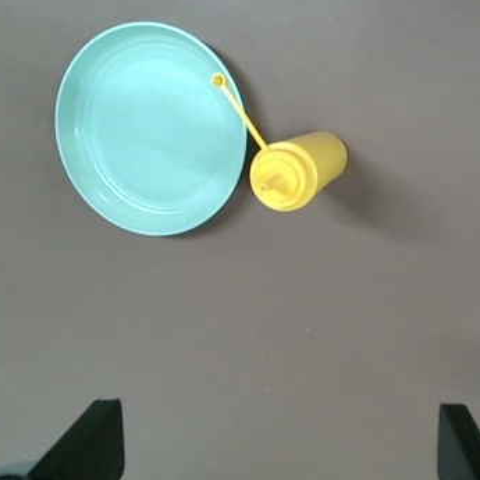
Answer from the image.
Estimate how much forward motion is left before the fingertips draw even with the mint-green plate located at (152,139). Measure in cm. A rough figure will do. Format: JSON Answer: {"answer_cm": 38}
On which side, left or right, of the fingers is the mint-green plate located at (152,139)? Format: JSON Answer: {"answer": "left"}
